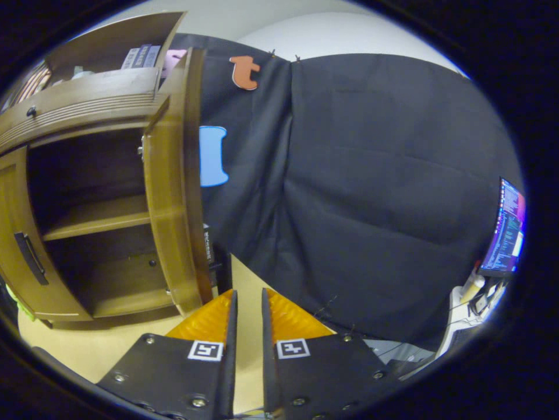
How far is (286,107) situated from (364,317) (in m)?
1.318

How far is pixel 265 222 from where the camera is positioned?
100.2cm

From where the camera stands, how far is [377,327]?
0.699 metres

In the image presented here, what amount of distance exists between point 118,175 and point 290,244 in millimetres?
905

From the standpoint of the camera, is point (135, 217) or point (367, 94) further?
point (367, 94)

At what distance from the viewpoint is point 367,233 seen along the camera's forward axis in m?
0.728

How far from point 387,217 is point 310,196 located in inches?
14.93

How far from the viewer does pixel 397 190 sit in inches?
24.58

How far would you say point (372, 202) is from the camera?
2.283 ft

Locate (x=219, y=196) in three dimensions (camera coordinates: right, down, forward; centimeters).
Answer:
(-26.9, -6.9, 81.7)

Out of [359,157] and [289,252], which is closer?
[359,157]

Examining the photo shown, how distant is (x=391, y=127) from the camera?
60.6 centimetres

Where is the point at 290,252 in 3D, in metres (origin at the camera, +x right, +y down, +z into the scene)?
(0.069, 0.269, 1.035)

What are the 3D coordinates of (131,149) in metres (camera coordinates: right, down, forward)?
(-0.499, -0.247, 0.467)

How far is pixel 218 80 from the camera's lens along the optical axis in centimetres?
67.6

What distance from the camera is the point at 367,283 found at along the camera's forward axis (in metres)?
0.741

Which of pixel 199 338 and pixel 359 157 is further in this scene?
pixel 359 157

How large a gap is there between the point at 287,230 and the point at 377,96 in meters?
0.906

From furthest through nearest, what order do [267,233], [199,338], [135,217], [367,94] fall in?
[267,233]
[367,94]
[135,217]
[199,338]

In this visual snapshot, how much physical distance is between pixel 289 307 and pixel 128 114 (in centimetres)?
39.3

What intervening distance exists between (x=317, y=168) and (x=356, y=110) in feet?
1.222

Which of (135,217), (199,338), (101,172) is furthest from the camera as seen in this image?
(101,172)

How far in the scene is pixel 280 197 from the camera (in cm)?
100.9
